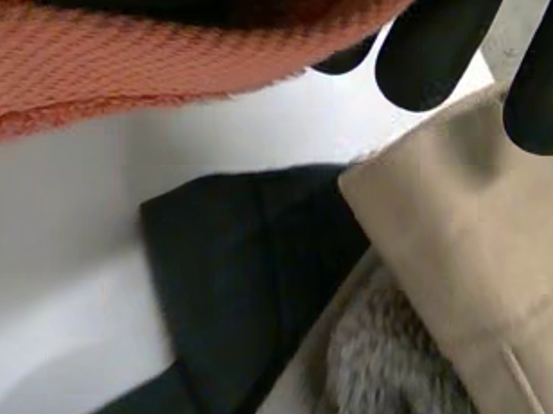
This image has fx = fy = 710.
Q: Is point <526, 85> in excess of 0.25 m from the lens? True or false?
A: false
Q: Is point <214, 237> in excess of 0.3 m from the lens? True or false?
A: false
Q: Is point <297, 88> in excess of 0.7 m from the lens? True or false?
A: false
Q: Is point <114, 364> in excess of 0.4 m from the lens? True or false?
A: false
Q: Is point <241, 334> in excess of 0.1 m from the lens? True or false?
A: true
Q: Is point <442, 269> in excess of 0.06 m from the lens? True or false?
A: true
